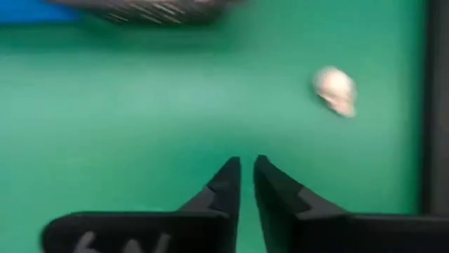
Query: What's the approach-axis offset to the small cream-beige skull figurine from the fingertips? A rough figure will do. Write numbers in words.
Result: Six centimetres
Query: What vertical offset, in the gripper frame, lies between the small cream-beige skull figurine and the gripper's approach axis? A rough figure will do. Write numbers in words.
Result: Up: three centimetres
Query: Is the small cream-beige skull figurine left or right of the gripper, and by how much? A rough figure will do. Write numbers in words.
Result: Right: six centimetres
